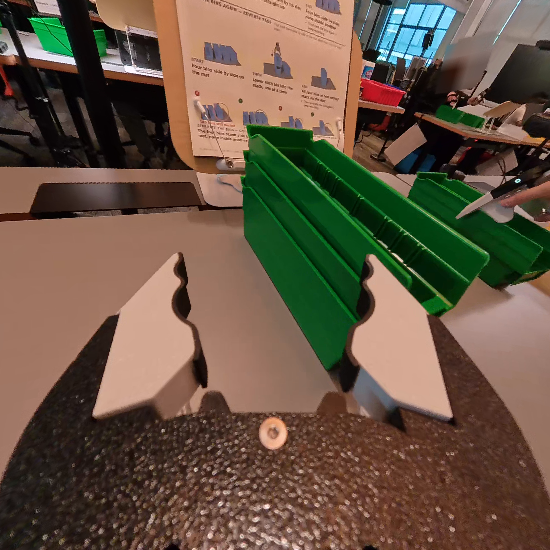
Q1. Can you tell me which is farther away, the point at [267, 380] or the point at [455, 330]?
A1. point at [455, 330]

Q2. please estimate depth for the point at [139, 117]
[millimetres] Number only.
A2. 1623

Q3. Would you say the point at [336, 453] sits under 19 mm away from the camera?
A3. No.

